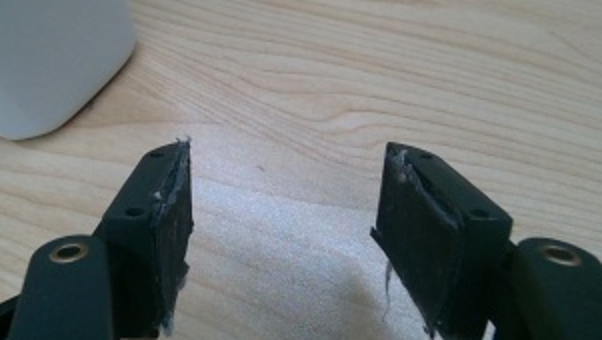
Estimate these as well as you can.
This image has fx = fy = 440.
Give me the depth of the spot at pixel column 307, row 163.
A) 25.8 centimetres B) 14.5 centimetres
B) 14.5 centimetres
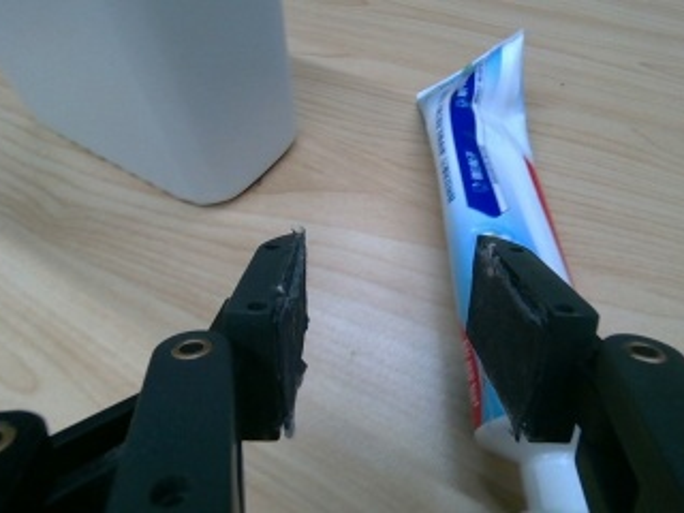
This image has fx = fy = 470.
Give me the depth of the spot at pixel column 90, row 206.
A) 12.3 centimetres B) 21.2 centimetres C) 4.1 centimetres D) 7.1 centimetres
B) 21.2 centimetres
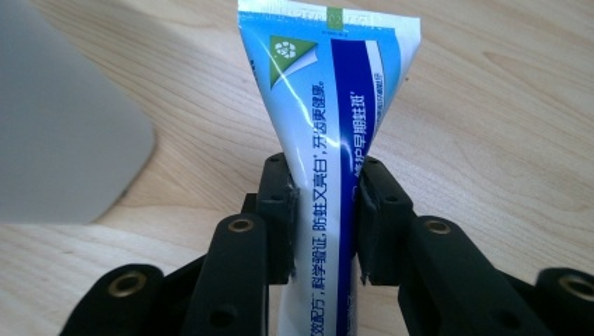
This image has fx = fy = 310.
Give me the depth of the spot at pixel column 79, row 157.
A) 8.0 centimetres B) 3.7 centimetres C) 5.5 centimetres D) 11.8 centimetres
D) 11.8 centimetres
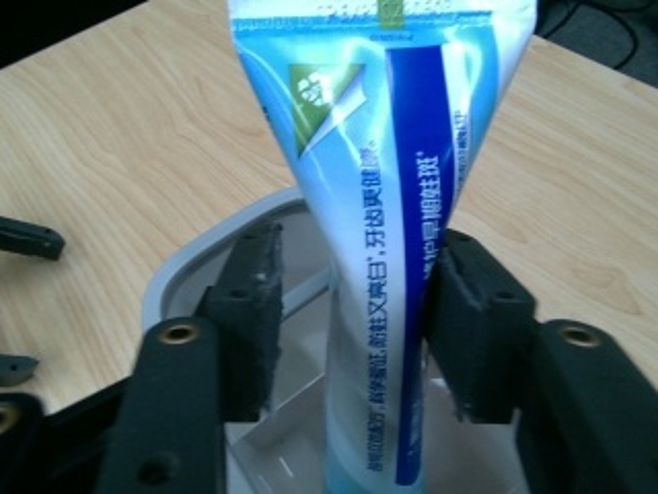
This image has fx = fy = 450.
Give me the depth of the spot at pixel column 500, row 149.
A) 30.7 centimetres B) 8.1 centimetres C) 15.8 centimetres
A) 30.7 centimetres
